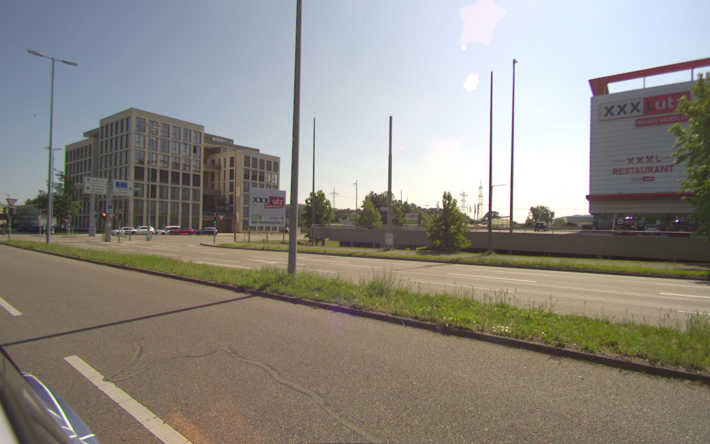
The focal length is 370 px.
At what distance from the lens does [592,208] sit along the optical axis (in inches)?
2697

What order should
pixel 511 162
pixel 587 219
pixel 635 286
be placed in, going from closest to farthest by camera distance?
pixel 635 286, pixel 511 162, pixel 587 219

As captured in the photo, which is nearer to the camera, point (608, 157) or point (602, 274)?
point (602, 274)

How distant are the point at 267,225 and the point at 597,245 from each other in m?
31.5

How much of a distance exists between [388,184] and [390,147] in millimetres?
2692

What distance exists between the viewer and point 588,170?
225 feet

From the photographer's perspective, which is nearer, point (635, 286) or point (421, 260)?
point (635, 286)

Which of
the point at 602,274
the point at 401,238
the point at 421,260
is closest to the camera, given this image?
the point at 602,274

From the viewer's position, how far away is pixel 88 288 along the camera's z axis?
8.94m

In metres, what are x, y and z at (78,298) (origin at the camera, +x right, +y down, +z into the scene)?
(-5.56, 1.55, 7.58)

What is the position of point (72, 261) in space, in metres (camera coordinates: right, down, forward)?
(-12.01, 1.72, 16.00)

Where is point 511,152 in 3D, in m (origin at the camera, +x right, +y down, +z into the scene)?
(12.25, -5.00, 27.85)

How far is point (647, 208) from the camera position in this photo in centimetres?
6359

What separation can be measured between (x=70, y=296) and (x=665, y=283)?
638 inches

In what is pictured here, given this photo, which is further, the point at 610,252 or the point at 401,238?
the point at 401,238

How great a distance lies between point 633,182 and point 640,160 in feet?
12.8

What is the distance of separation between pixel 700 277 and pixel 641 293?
20.6ft

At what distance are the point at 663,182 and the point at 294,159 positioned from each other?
7676 cm

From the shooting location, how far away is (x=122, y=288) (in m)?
8.74

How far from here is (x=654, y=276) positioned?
45.6 feet

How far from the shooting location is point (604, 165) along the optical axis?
67.6 metres

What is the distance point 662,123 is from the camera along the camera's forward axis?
205ft

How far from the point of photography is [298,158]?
8.46 meters
